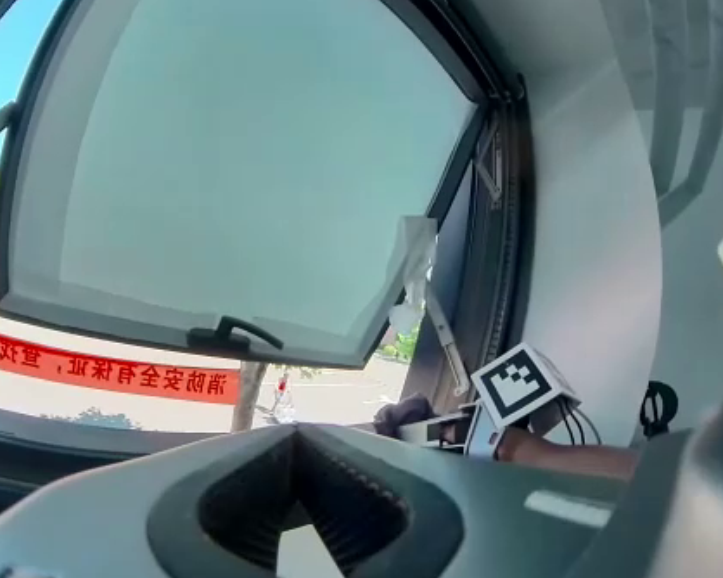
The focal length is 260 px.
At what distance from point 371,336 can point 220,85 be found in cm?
60.6

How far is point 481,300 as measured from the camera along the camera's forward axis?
533mm

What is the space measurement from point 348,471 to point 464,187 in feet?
2.32

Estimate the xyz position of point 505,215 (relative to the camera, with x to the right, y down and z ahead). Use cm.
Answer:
(30.0, -14.9, 52.1)

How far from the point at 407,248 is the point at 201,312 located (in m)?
0.46

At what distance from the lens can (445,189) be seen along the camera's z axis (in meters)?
0.63

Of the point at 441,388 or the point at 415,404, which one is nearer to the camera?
the point at 415,404

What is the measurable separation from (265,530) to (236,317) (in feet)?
1.33

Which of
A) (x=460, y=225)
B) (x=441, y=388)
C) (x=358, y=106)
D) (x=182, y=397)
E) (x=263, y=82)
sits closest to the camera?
(x=263, y=82)

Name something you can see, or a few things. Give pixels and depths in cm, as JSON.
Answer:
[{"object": "red banner", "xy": [61, 360], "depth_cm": 195.1}]

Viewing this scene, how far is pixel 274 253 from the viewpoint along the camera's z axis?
0.45m

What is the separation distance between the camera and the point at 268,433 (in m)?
0.09

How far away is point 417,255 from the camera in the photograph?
0.60 metres

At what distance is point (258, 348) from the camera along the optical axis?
478mm

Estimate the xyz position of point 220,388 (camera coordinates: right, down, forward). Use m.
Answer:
(-2.127, 1.564, 3.464)

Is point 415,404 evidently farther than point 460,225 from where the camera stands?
No

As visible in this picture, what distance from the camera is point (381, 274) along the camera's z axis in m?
0.63

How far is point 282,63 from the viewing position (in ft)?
1.09
